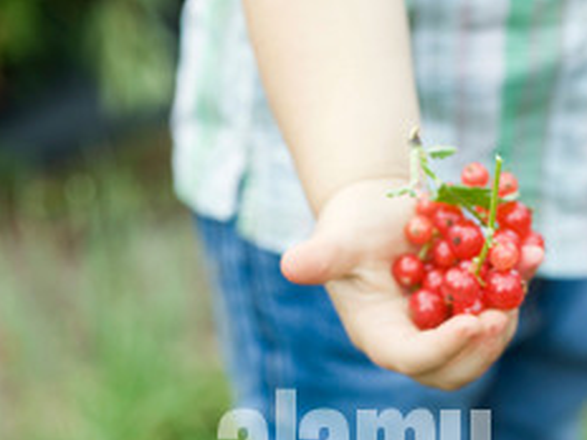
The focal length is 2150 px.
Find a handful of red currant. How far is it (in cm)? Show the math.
Location: (466, 244)
Opposite edges: (451, 150), (466, 312)
Apparent span = √((466 - 451)² + (312 - 150)²) = 163 px
Physical span ≈ 5.9 cm
Depth = focal length · physical span / apparent span = 2150 · 5.9 / 163 = 77.8 cm
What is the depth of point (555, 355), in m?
1.074
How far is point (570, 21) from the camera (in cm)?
91.2
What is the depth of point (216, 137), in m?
0.971
